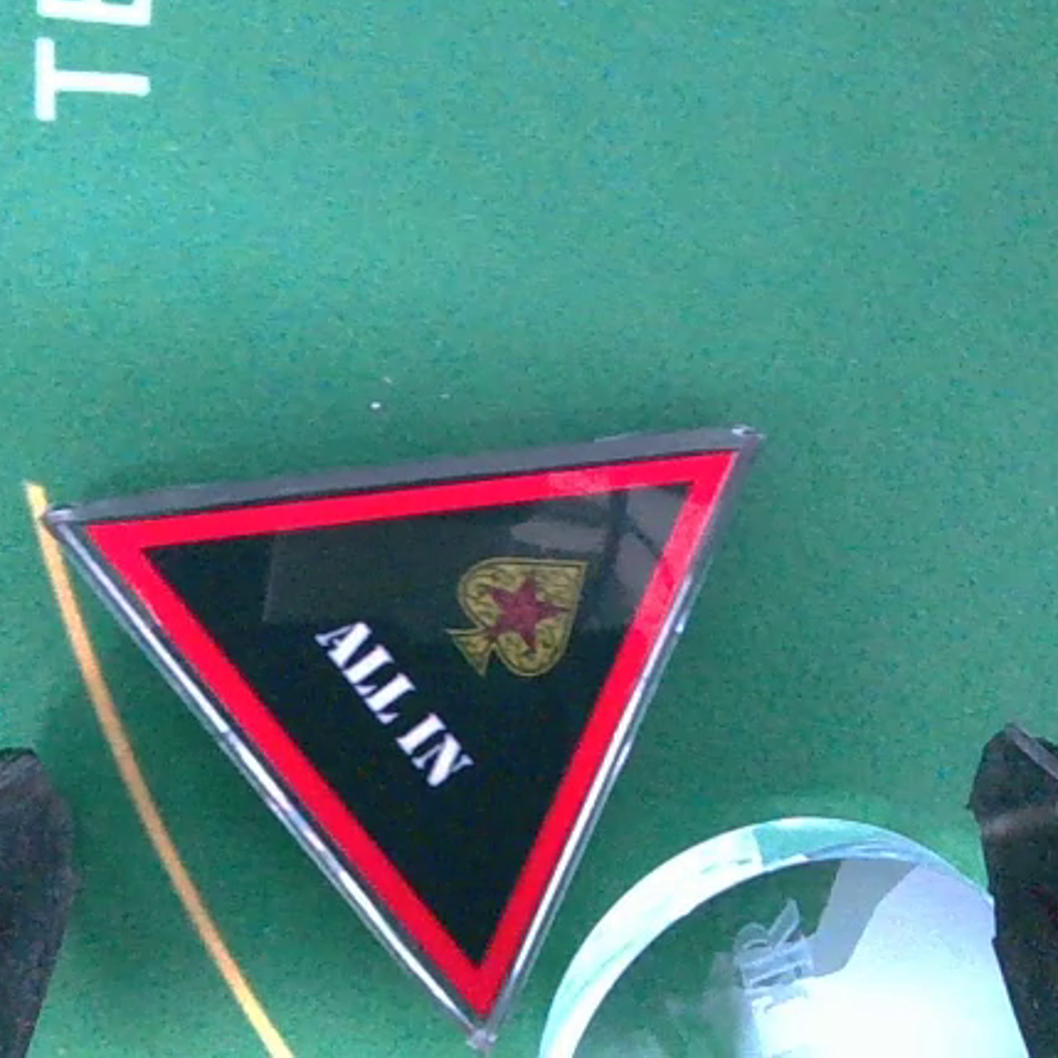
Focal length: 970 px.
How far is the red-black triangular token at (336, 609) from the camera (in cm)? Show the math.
Real size ≈ 5.7 cm
Edge pixels: (98, 501), (628, 742)
Size in the image = √((628 - 98)² + (742 - 501)²) = 582 px
Depth = focal length · real size / size in the image = 970 · 5.7 / 582 = 9.5 cm
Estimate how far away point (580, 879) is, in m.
0.105
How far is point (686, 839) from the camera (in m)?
0.107
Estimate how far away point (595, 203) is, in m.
0.102
